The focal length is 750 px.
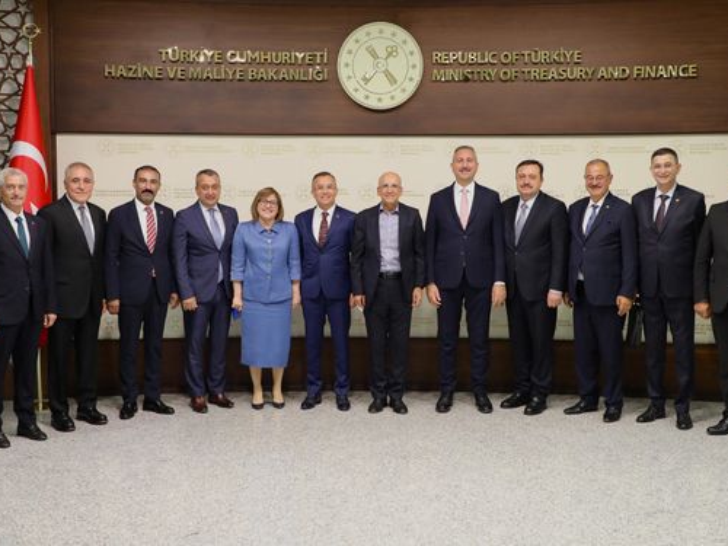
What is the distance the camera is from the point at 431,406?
201 inches

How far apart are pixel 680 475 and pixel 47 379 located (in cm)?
390

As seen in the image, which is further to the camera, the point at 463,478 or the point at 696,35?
the point at 696,35

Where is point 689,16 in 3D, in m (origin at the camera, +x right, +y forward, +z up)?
(2.32, 5.28, 1.83)

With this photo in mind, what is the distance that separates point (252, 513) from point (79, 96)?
3.66m

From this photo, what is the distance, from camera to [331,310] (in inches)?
200

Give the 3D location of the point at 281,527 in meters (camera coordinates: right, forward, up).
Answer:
(-0.32, 2.96, -0.99)

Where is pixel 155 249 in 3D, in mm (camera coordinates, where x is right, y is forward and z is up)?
(-1321, 4847, 148)

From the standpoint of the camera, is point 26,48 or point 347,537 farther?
point 26,48

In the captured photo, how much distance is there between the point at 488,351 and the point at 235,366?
75.7 inches

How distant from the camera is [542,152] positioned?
218 inches

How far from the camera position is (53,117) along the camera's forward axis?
18.0ft

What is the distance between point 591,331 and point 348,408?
1.68 metres

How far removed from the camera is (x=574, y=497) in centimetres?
327

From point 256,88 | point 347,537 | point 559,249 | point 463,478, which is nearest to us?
point 347,537

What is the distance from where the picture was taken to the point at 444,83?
18.2 feet

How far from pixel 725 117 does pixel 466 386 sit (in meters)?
2.69

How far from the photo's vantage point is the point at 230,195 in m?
5.67

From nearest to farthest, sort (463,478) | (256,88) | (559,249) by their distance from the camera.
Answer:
(463,478) → (559,249) → (256,88)

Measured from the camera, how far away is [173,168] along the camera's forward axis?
5629 mm

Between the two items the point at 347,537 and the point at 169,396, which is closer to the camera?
the point at 347,537

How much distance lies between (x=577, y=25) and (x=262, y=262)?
288 cm

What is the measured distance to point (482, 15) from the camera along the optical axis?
5534 mm
